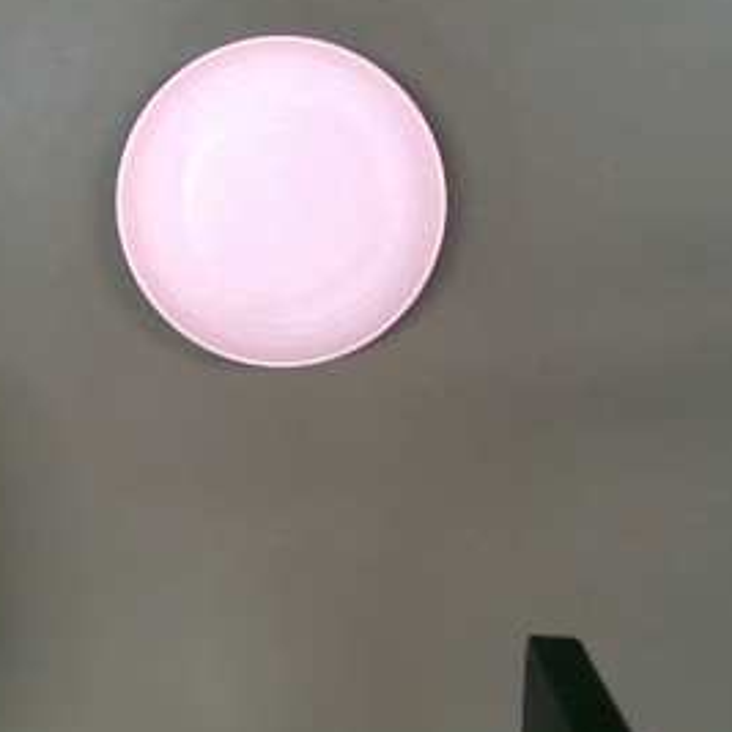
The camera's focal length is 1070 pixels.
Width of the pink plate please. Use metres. 0.200 metres
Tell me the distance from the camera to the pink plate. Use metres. 0.657 metres
